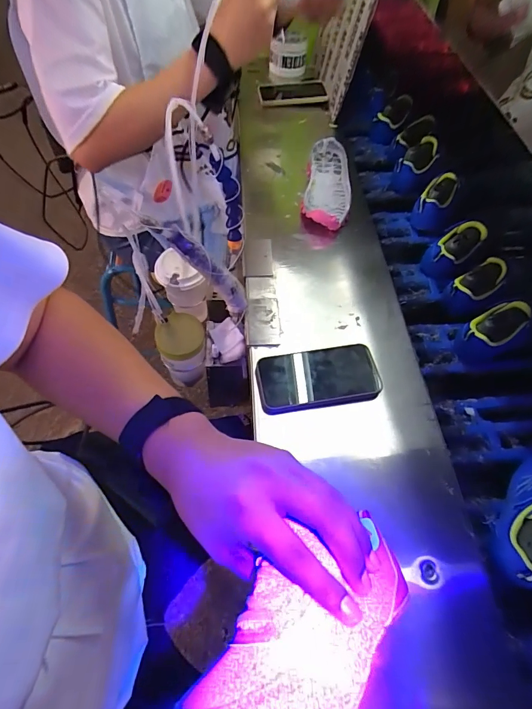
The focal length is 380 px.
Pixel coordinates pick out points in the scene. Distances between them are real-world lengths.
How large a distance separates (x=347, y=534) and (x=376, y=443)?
0.32m

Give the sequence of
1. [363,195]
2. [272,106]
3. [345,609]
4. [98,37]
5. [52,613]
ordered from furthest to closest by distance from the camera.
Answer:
[272,106]
[363,195]
[98,37]
[52,613]
[345,609]

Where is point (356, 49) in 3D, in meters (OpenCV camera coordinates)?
(0.194, -0.655, 0.805)

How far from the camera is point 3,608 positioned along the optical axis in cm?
22.3

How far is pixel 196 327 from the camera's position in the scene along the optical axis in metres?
0.58

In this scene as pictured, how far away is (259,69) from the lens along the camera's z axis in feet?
3.66

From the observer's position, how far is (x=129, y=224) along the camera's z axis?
794 millimetres

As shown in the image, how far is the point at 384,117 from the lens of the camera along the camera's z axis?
909 mm

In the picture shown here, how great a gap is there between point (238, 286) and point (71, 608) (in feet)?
1.34

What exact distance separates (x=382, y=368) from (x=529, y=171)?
0.71 meters

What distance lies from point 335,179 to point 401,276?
0.800 feet

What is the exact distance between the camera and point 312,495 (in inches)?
8.94

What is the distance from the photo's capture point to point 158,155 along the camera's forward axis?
0.75 meters

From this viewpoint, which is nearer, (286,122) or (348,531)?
(348,531)

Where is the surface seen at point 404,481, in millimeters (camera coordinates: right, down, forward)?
(187, 172, 507)

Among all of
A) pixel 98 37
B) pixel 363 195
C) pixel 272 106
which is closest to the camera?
pixel 98 37

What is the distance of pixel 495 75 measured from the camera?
926 mm

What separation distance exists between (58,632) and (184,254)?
0.40 m

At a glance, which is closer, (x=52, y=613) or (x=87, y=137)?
(x=52, y=613)

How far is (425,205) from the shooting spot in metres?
0.72

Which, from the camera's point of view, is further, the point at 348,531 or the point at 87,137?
the point at 87,137

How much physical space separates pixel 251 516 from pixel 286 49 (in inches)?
47.90

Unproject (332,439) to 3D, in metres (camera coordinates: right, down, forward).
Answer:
(0.094, 0.119, 0.530)
